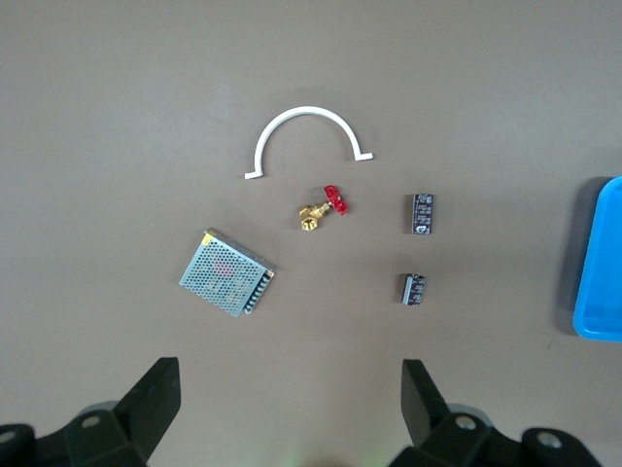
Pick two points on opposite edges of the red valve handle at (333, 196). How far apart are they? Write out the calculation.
Actual size ≈ 4.9 cm
Opposite edges: (327, 186), (344, 213)
Size in pixels = √((344 − 327)² + (213 − 186)²) = 32 px
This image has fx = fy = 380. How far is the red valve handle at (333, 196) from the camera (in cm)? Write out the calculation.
Depth = focal length × actual size / size in pixels = 380 × 4.9 / 32 = 58.2 cm
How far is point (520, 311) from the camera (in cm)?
63.3
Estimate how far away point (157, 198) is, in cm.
62.1
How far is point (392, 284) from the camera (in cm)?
63.3
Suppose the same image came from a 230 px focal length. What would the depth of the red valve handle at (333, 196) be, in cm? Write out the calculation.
Depth = focal length × actual size / size in pixels = 230 × 4.9 / 32 = 35.2 cm
